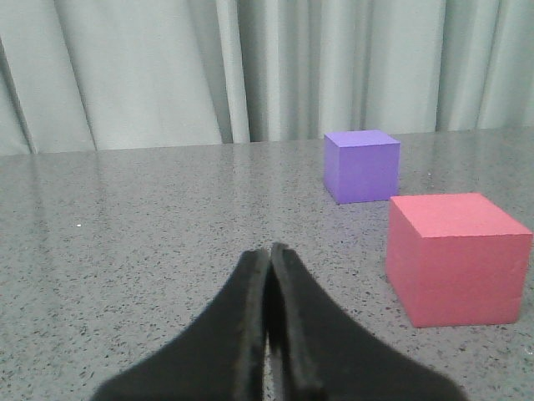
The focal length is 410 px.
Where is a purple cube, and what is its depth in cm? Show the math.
Position in the image: (360, 164)
Opposite edges: (324, 166), (399, 166)
Size in the image = 399 - 324 = 75 px
Real size ≈ 8.0 cm
Depth = focal length × real size / size in the image = 410 × 8.0 / 75 = 43.7 cm
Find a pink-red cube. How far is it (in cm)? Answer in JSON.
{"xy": [455, 259], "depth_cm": 22.4}
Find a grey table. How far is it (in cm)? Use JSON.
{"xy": [150, 216], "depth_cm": 40.2}
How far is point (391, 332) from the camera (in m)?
0.236
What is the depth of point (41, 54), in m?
0.585
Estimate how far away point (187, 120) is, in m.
0.645
